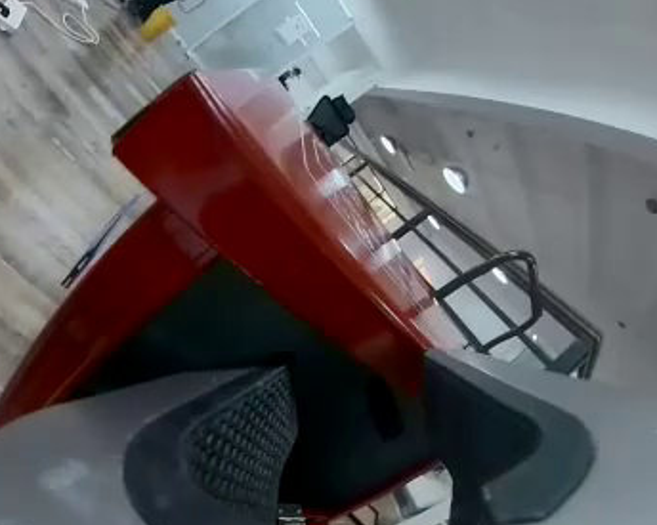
A string stretched from the spot at (594, 251) to the spot at (507, 195) would measure 2.10 meters.
The spot at (566, 266) is farther from the camera than the spot at (484, 88) by 2.52 meters.
The z-distance from the camera to the spot at (272, 279) is 0.07 meters.
Seen from the camera, the spot at (312, 340) lies at a depth of 0.09 meters.
The spot at (507, 195) lies at roughly 5.26 meters from the camera.
By my estimate, the spot at (465, 109) is 2.62 meters from the camera.
Between the spot at (484, 88) and the spot at (272, 279), the distance is 3.28 meters.
Straight-line distance, the spot at (312, 340) to the spot at (465, 109): 3.37 meters.
